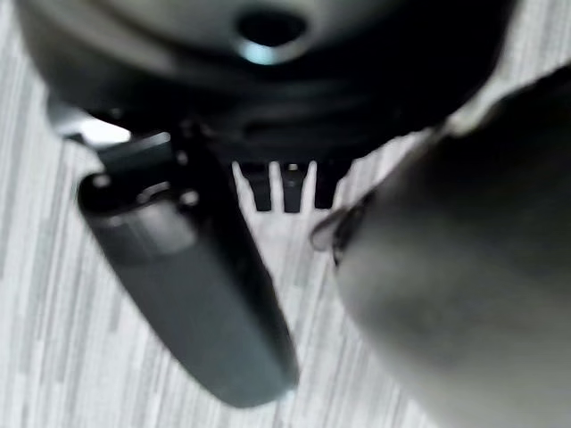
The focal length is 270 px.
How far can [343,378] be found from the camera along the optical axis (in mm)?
628

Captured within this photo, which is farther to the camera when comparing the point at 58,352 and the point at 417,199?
the point at 58,352

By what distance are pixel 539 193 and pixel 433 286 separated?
0.137 ft

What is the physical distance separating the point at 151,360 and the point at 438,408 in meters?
0.687

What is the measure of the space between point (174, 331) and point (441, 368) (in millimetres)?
91

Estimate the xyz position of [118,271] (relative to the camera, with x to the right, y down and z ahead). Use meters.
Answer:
(-0.042, 0.012, 0.068)

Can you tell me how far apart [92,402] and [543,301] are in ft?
2.903

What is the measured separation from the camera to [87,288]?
0.612m

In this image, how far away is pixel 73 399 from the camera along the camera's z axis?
645 millimetres

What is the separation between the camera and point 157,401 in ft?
2.093

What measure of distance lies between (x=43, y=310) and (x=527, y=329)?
85.1 centimetres

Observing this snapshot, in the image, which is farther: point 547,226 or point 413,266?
point 413,266

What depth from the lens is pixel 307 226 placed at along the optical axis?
589 millimetres

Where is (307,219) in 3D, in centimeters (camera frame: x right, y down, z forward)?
(5.0, -0.8, 58.6)

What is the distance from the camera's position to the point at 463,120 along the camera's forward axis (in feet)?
0.339

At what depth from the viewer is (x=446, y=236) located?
0.286 ft

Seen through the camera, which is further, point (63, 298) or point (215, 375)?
point (63, 298)

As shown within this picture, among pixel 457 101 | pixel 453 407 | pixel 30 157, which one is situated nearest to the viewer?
pixel 457 101

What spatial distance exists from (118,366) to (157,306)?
72.7 centimetres

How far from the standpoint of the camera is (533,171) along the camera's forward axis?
0.220 feet

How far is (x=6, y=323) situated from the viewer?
2.053 feet

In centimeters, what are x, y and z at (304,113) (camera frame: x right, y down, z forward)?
(0.4, -2.1, 5.2)

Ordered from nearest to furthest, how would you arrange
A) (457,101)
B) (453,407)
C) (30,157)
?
(457,101) → (453,407) → (30,157)
